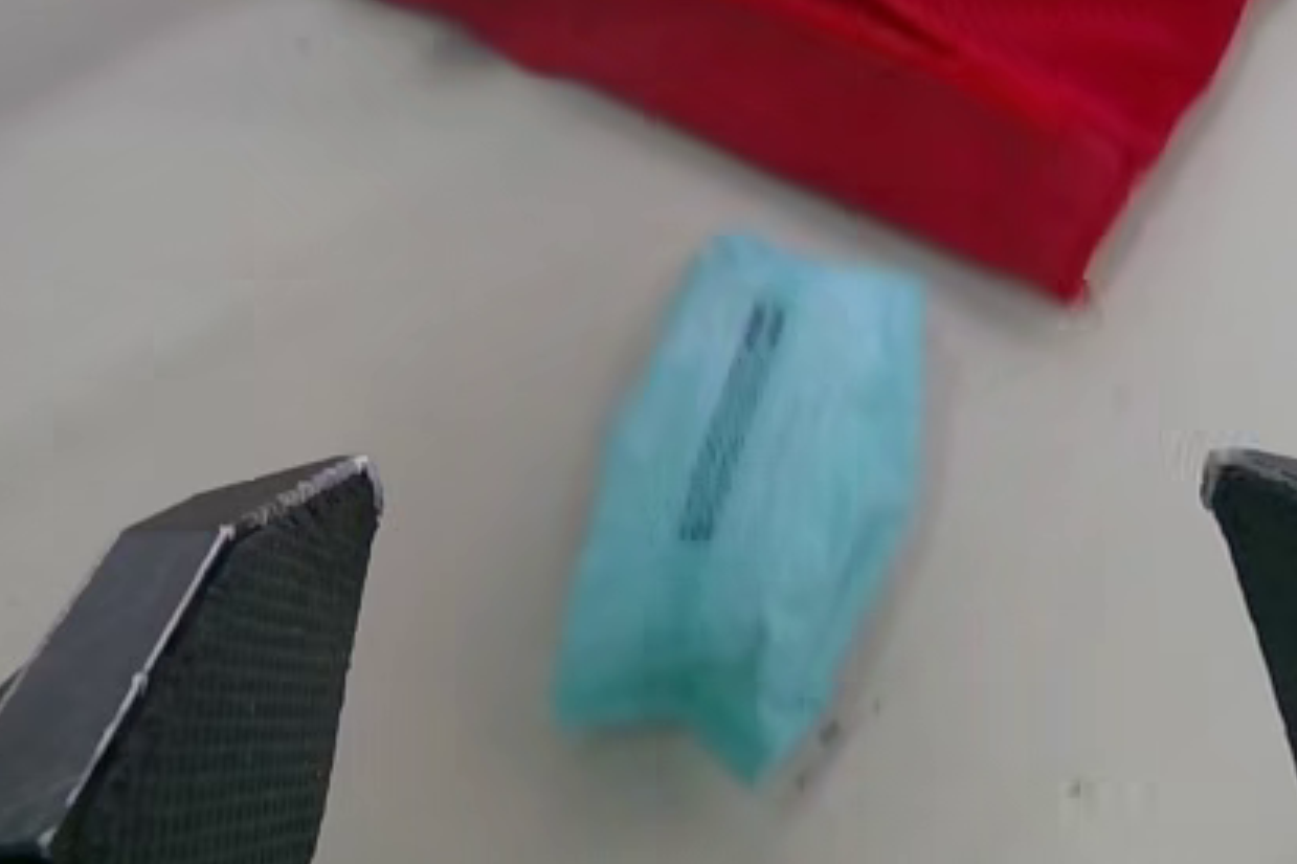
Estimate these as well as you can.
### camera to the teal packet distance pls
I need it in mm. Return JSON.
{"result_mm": 189}

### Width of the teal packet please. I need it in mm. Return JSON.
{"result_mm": 51}

